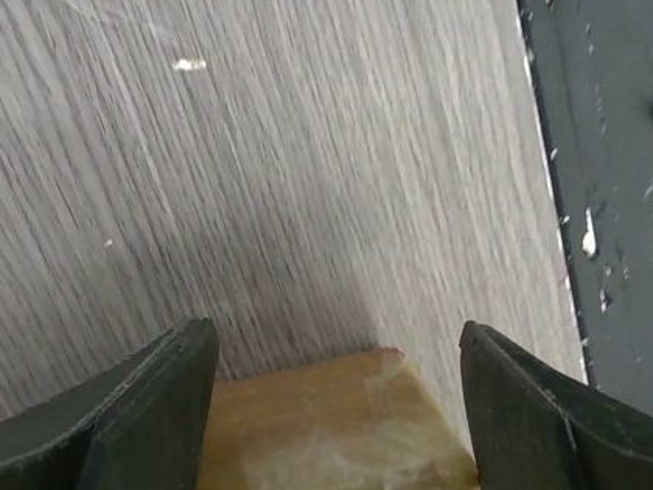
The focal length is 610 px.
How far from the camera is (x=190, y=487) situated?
0.12 meters

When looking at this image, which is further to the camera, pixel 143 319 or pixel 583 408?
pixel 143 319

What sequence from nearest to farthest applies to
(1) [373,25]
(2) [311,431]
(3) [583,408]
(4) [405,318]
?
(3) [583,408]
(2) [311,431]
(1) [373,25]
(4) [405,318]

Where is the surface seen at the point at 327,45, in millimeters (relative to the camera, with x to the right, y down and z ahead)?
(0, -55, 171)

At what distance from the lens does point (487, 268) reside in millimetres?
197

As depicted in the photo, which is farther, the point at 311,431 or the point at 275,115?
the point at 275,115

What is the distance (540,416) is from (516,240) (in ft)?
0.38

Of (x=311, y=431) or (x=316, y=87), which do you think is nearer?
(x=311, y=431)

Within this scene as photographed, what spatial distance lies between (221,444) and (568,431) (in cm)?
8.8

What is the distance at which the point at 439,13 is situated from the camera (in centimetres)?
17.5

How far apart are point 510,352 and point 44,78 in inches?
5.24

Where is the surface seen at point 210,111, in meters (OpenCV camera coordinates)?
(-0.032, -0.037, 0.170)

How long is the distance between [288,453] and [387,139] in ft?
0.31

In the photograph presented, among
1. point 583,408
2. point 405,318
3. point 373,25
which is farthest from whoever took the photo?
point 405,318

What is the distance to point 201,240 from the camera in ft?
0.58

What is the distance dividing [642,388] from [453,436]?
0.12 meters

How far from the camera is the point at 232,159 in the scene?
0.17 m

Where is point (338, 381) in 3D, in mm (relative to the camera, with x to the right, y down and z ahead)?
(3, 38, 170)

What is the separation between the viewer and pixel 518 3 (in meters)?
0.18

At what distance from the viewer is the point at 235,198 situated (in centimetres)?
17.6

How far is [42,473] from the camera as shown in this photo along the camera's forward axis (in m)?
0.07

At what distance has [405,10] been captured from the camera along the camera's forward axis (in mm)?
173

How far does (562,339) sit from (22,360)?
0.17 meters
